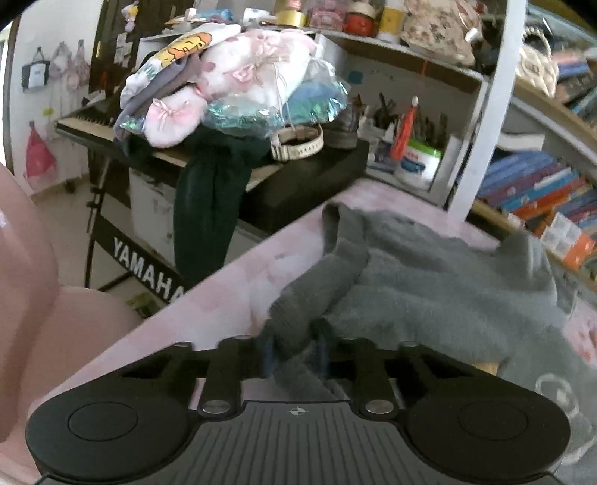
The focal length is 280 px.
Prompt: Looking at this photo, what's the depth of the surface at <244, 278> (m)?
Response: Around 0.213 m.

Prompt: i need the depth for the surface at <249, 84>
Give it in m.
Response: Around 0.317 m.

Prompt: Is the surface at <153, 115> at a shallower depth than the surface at <71, 319>?
Response: Yes.

Prompt: The surface at <131, 292> or the surface at <298, 416>: which one is farther away from the camera?
Response: The surface at <131, 292>.

